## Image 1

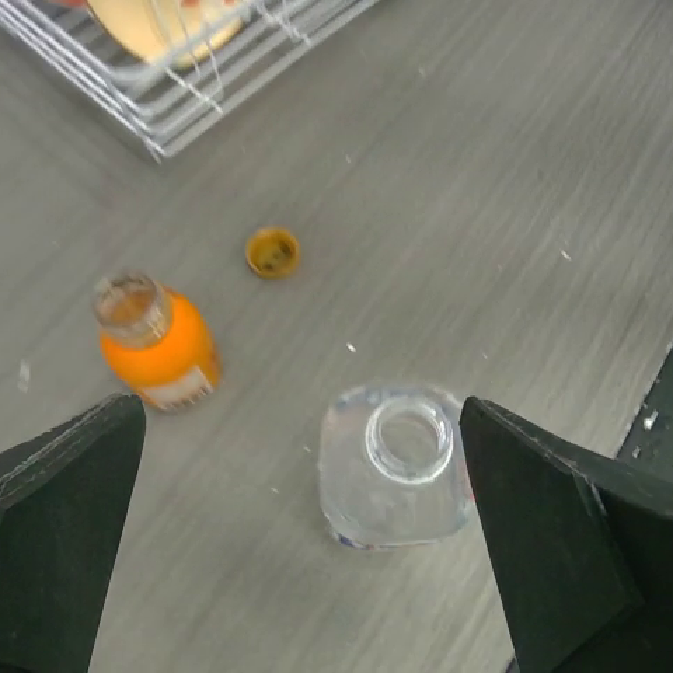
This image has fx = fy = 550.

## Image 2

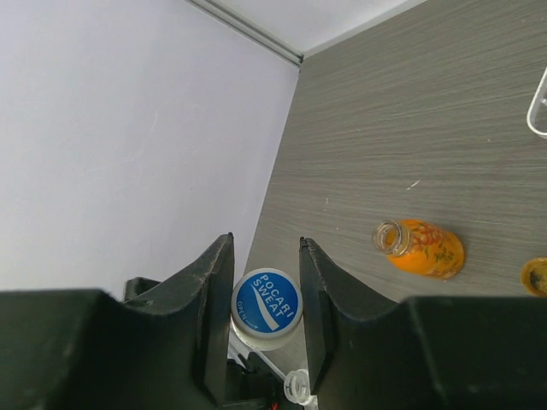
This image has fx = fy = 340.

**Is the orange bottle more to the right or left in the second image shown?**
right

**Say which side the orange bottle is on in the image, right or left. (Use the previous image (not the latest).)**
left

